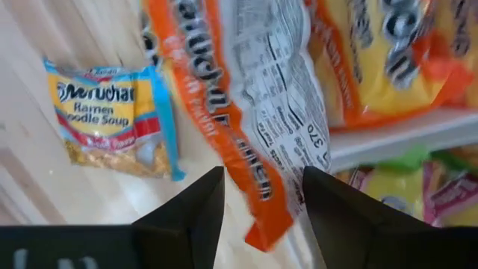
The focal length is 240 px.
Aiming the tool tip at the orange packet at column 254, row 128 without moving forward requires 0.2 inches to the left and 0.9 inches up.
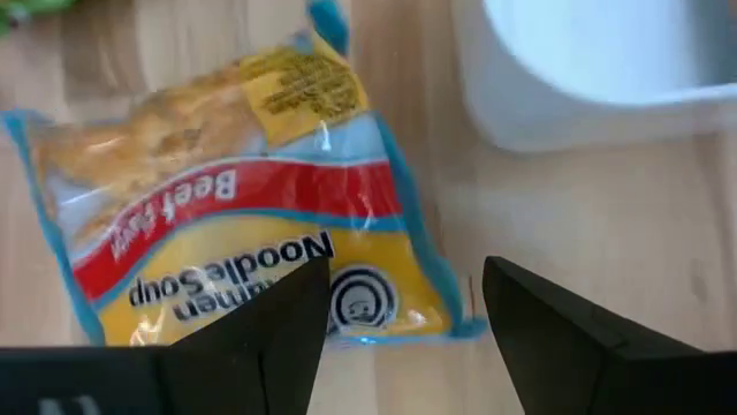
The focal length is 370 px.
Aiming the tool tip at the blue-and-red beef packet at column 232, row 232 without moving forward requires 2.0 inches to the left and 0.4 inches up.
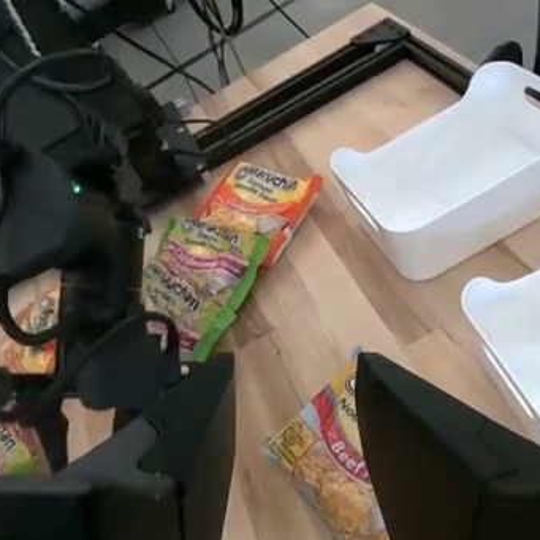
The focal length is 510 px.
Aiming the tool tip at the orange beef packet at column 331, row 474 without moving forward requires 1.9 inches to the right and 7.7 inches down.
